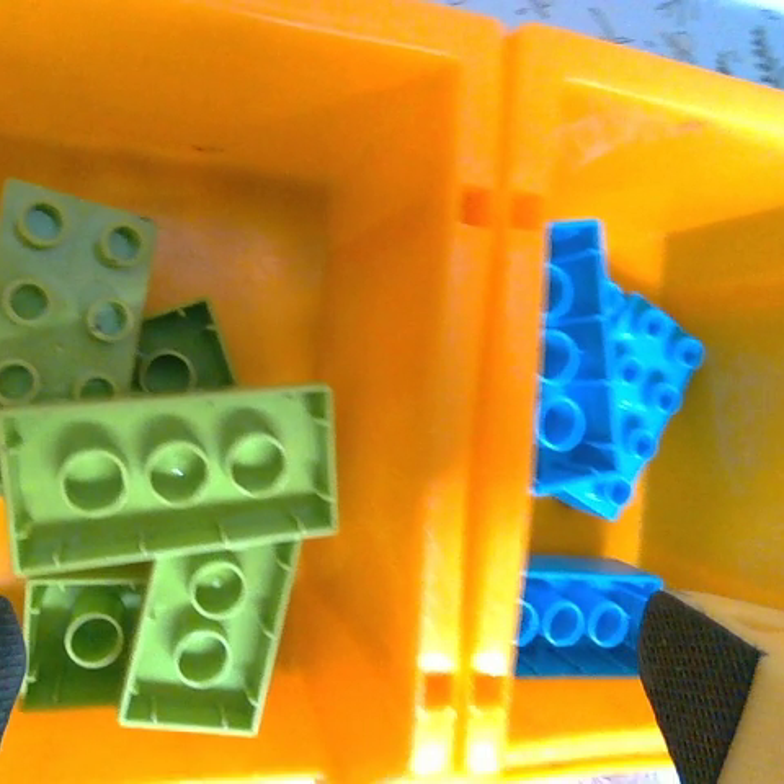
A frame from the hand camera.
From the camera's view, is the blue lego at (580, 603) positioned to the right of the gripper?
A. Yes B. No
A. Yes
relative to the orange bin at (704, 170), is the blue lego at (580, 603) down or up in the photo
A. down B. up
A. down
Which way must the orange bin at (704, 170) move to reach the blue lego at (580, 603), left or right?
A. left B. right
A. left
